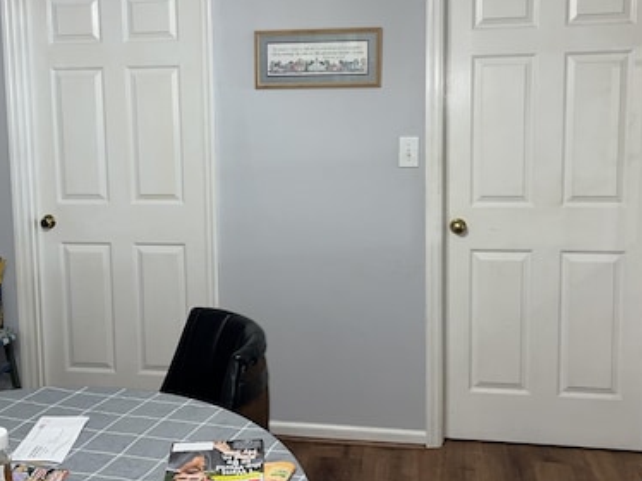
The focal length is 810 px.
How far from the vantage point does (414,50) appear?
10.2 feet

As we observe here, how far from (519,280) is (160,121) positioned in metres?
1.57

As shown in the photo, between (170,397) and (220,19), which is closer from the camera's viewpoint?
(170,397)

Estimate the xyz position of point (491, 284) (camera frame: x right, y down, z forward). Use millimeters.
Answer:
(667, 168, 3315)

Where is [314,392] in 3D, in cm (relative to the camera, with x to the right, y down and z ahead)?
(-3, 62, 343)

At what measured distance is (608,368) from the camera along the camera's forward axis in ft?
10.9

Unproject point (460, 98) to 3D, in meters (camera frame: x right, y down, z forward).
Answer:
(0.53, -0.55, 3.17)

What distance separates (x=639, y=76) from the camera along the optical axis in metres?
3.07

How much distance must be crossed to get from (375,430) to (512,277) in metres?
0.83

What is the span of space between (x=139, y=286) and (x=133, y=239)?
203 millimetres

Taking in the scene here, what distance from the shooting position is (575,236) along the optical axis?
323 centimetres

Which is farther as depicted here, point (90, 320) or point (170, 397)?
point (90, 320)

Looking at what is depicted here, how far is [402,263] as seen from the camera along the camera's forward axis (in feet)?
10.7

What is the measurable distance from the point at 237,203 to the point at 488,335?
3.70ft

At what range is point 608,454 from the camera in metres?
3.35

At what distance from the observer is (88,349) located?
139 inches

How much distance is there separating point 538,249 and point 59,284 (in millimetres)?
1996

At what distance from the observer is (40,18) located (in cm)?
325

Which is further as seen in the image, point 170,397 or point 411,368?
point 411,368

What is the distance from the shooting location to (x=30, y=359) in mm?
3511

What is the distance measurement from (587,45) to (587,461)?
157cm
